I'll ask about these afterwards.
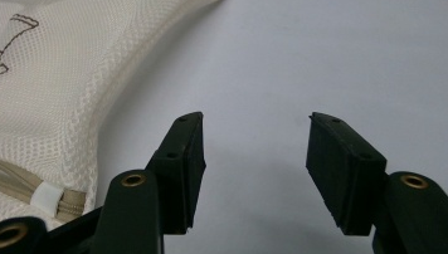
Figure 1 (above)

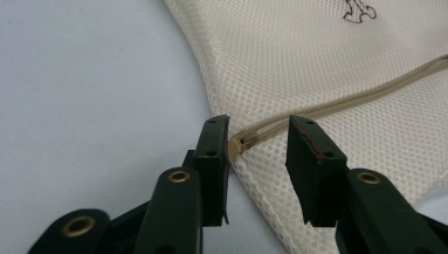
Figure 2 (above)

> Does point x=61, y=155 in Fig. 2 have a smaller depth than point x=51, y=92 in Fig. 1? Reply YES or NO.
YES.
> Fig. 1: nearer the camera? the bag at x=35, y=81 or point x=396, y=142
point x=396, y=142
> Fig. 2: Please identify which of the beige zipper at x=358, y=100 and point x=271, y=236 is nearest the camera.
point x=271, y=236
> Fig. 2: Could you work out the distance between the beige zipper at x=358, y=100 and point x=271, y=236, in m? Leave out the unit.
0.119
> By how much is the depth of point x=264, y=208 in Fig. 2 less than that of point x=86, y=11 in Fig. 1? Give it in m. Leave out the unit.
0.137
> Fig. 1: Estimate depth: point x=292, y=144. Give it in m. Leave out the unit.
0.162
